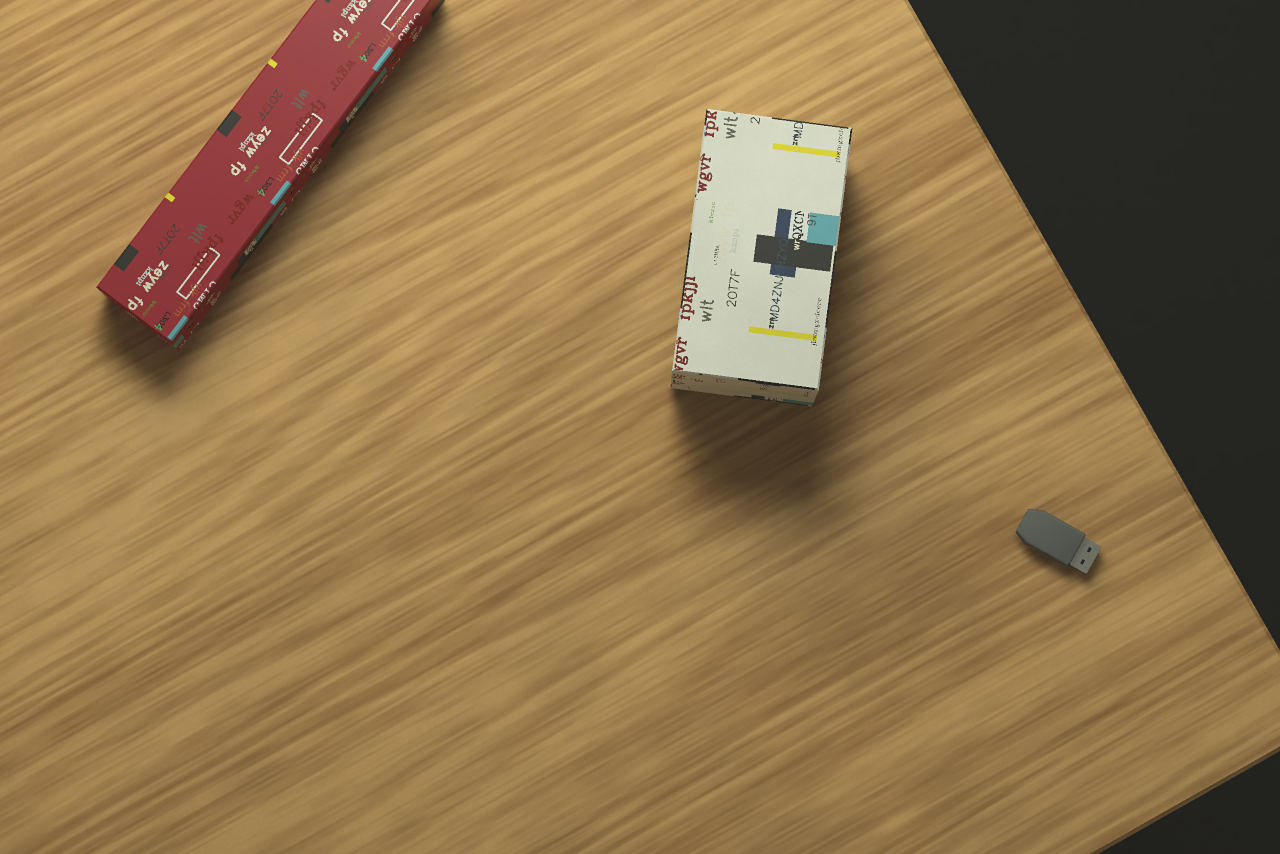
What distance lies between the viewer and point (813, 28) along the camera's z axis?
1956mm

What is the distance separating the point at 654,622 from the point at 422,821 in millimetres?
137

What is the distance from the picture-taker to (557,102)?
1.953m

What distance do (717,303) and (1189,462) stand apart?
104.3 cm

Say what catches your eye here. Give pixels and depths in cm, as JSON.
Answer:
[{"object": "plug", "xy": [1057, 540], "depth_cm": 192.7}]

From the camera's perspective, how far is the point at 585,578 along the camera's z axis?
1934mm

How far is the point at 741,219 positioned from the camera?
1.871m

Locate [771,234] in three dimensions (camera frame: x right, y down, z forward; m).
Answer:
(0.057, -0.084, 1.871)

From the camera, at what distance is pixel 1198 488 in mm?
2853

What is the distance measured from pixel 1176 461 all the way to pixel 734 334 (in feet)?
3.407

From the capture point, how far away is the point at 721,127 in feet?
6.150

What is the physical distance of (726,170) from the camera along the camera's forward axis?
73.74 inches

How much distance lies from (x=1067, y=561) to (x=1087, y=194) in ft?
3.196

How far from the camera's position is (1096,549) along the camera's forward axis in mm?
1929

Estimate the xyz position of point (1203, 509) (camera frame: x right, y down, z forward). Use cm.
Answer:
(37.3, 5.5, 285.1)
